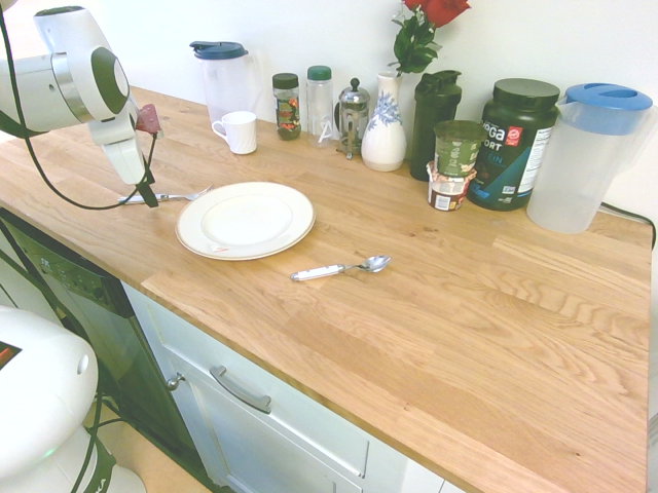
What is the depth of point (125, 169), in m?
0.68
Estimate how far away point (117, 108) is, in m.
0.59
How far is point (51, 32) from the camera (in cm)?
56.2
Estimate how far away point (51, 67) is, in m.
0.54
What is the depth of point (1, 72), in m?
0.52
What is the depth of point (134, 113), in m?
0.69
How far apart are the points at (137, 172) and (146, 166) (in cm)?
16.1
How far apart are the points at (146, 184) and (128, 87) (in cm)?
19.0
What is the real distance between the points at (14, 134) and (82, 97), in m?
0.11
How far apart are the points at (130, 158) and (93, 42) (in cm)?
17.3
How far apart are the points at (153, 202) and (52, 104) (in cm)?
27.6
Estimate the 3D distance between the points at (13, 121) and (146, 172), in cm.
30.4
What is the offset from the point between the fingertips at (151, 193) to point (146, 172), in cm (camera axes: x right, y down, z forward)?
-1.4, -4.6, 0.7
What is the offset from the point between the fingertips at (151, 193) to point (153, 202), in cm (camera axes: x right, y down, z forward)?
2.1, 2.3, -3.9
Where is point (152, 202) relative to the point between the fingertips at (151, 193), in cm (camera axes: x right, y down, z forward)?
2.0, 2.3, -4.0
